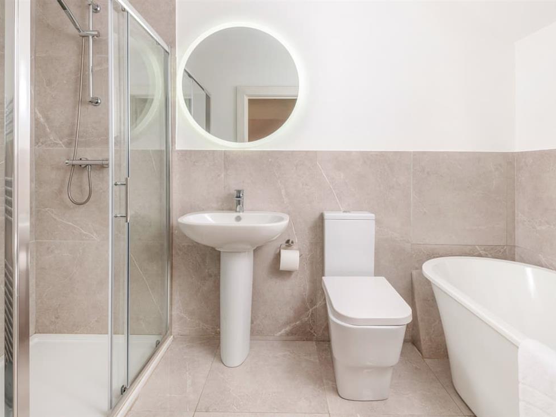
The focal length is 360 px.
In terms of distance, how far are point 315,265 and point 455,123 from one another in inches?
48.3

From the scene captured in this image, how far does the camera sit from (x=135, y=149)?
172cm

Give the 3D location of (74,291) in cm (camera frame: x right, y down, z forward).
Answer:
(-119, 49, 213)

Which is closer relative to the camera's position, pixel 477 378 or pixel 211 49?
pixel 477 378

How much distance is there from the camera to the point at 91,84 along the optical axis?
1975 mm

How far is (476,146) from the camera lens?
2.22 meters

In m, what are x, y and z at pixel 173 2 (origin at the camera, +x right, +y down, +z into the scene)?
(-0.65, -1.28, 2.25)

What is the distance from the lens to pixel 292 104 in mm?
2242

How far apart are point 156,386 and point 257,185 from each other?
1.22 metres

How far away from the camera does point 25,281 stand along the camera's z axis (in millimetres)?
997

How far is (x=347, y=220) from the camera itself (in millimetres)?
2145

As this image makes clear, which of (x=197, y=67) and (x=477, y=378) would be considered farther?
(x=197, y=67)

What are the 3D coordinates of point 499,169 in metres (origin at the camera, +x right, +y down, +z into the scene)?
(1.36, -0.24, 2.21)

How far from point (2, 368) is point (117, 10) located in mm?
1429

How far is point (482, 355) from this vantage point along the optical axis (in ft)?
4.51

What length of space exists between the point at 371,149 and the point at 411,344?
1.24 m

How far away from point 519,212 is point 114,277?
89.0 inches

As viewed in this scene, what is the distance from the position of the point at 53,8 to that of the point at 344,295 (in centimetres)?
223

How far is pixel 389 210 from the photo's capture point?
2.24m

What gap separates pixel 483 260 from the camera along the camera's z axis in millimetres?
2001
